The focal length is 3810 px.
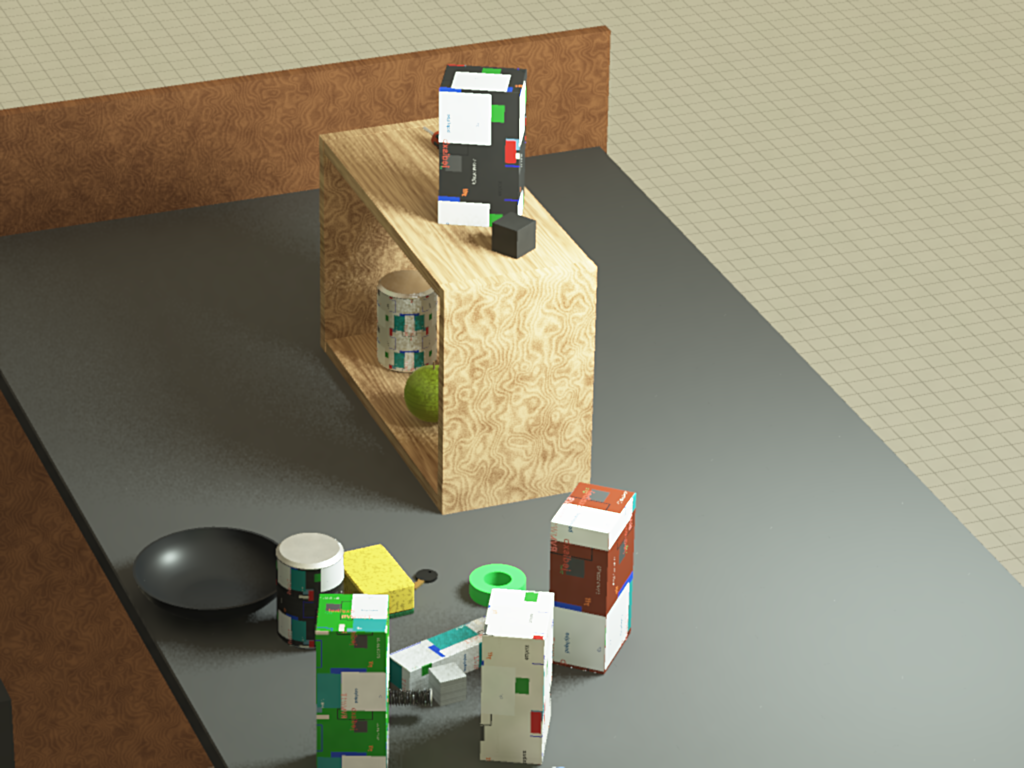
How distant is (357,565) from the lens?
4.265 metres

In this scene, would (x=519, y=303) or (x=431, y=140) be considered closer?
(x=519, y=303)

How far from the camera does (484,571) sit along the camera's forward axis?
4298mm

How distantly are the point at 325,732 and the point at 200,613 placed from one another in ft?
1.069

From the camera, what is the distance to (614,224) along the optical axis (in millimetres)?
5129

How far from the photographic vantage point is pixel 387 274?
4705 millimetres

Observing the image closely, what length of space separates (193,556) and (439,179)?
526 millimetres

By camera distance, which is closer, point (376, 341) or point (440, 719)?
point (440, 719)

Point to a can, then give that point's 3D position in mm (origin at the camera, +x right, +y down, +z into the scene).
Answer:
(303, 583), at (-227, 217, 4138)

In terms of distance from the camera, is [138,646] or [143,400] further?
[138,646]

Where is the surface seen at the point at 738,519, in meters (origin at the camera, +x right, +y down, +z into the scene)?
(0.264, 0.158, 4.447)

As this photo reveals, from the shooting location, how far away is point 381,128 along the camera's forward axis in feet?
15.375

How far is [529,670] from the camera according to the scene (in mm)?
3940

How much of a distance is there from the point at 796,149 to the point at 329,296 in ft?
9.473

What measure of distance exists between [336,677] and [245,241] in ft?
4.253

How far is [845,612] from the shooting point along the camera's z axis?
14.010 ft

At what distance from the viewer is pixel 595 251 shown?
5.056m

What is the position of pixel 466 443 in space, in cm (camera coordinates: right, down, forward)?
(-5.3, 6.9, 441.0)
